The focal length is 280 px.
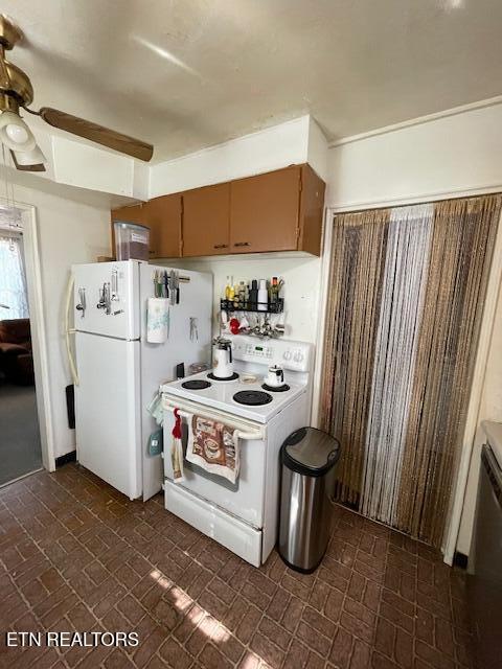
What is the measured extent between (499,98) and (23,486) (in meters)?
3.85

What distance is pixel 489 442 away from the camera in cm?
131

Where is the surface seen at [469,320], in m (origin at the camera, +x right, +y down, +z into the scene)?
(1.19, -0.08, 1.55)

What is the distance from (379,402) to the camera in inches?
73.0

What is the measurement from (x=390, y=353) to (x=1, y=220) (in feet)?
17.4

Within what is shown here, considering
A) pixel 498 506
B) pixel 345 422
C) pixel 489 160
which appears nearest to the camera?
pixel 498 506

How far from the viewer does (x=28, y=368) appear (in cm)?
420

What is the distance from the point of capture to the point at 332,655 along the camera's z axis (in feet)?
3.97

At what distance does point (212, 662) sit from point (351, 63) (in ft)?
8.61

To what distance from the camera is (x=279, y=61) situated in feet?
4.11

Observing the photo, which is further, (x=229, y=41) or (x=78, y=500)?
(x=78, y=500)

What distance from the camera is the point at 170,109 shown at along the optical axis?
162 cm

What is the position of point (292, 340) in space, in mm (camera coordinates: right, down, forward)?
(306, 43, 2096)

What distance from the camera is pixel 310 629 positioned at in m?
1.30

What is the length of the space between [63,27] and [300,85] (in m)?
1.02

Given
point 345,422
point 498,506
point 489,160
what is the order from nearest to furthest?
point 498,506
point 489,160
point 345,422

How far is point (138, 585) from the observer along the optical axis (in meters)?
1.47

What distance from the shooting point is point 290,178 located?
1.63 meters

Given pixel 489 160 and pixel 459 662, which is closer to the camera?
pixel 459 662

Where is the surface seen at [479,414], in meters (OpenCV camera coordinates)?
(1.25, 0.44, 1.55)

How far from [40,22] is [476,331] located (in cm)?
241

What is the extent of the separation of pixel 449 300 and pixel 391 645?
1.68m

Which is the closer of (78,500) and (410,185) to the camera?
(410,185)
